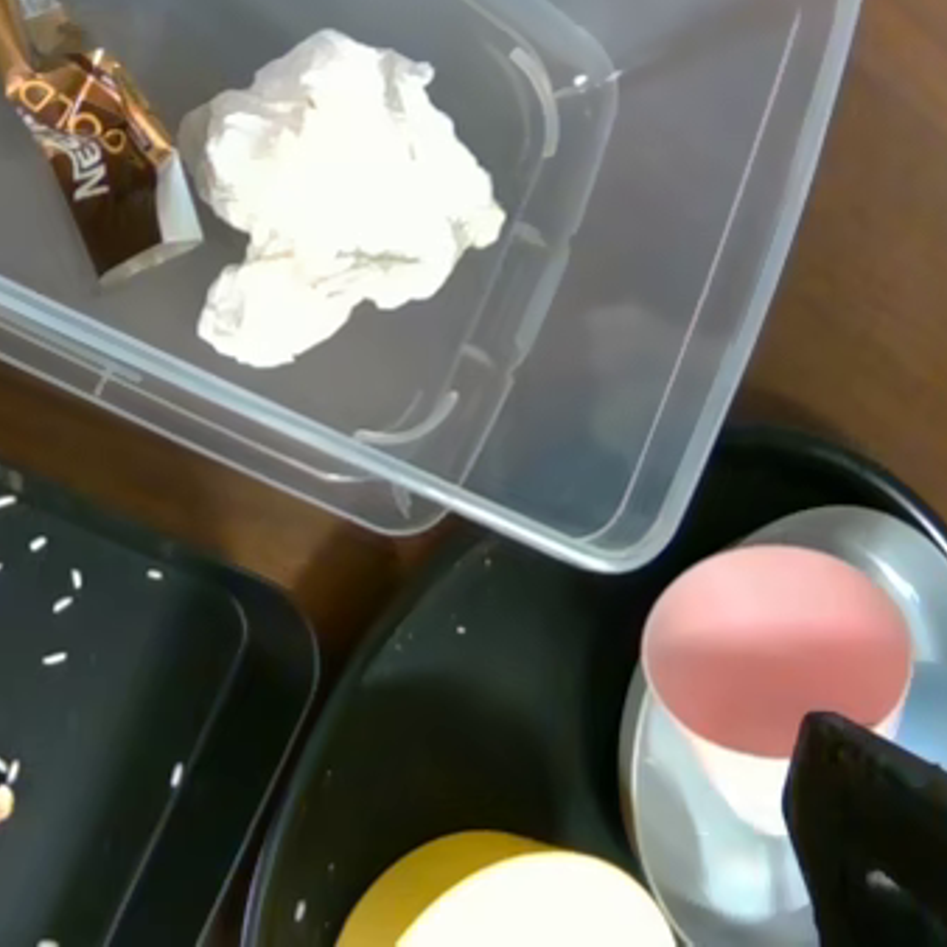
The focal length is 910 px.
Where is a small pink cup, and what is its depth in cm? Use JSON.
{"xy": [777, 637], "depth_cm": 30.3}
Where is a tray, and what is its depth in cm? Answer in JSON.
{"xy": [147, 727], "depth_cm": 27.7}
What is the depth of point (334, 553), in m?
0.300
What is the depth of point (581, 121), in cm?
32.5
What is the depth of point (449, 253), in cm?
27.8
